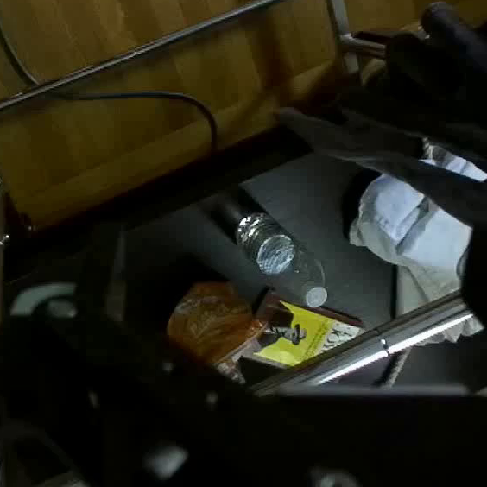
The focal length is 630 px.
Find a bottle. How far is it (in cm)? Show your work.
Location: (286, 261)
Endpoints: (242, 218), (325, 300)
Size in pixels = sqrt((325 - 242)^2 + (300 - 218)^2) = 117 px
Real size ≈ 15.5 cm
Distance from the camera = focal length * real size / size in pixels = 630 * 15.5 / 117 = 83.5 cm
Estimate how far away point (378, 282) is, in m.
0.974
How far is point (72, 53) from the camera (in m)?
1.201
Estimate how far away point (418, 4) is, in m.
1.362
